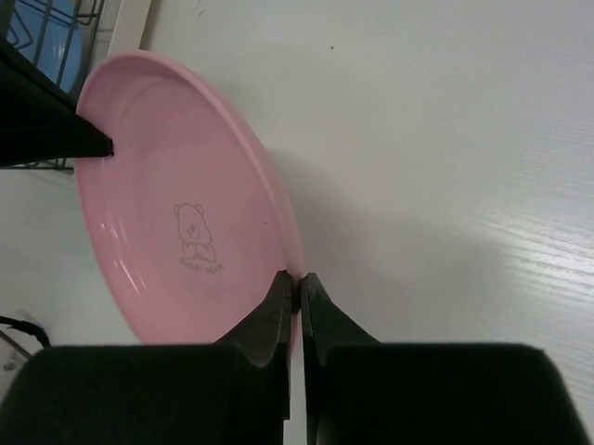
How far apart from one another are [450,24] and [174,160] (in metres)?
0.229

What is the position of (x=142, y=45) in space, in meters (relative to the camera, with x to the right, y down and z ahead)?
(-0.195, -0.219, 0.437)

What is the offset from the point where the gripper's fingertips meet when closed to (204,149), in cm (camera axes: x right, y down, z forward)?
(-4.9, -6.2, 4.2)

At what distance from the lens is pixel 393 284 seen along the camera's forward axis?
0.277 m

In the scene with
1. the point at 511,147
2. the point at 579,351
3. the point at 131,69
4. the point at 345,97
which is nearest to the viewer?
the point at 131,69

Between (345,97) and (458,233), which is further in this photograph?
(345,97)

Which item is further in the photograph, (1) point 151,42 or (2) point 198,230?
(1) point 151,42

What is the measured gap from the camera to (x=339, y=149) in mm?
307

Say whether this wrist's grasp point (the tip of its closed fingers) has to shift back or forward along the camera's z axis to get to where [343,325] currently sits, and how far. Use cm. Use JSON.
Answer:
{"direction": "back", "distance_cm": 5.9}

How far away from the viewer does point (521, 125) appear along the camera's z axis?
0.812 feet

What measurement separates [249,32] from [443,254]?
284 mm

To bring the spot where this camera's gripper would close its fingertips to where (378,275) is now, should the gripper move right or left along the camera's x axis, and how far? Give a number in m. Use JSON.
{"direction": "right", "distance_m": 0.060}

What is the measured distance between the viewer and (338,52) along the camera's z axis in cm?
31.6

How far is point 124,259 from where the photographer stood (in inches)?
9.96

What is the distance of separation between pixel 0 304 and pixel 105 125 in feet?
1.572

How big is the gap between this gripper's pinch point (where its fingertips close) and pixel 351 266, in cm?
15.1

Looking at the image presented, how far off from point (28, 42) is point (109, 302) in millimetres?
297

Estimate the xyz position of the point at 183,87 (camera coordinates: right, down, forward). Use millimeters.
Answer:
(-60, -69, 181)

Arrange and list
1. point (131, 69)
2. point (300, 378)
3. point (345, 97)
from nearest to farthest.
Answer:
1. point (300, 378)
2. point (131, 69)
3. point (345, 97)

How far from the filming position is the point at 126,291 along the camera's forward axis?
250 millimetres

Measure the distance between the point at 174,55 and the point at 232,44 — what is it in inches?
3.31

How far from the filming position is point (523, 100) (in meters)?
0.248

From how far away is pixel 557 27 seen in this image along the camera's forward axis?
0.243m

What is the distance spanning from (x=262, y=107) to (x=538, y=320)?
283 mm

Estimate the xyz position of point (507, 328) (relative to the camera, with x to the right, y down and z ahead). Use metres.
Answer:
(0.135, 0.068, 0.241)

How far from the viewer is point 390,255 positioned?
280 millimetres

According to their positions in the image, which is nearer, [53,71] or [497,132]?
[497,132]
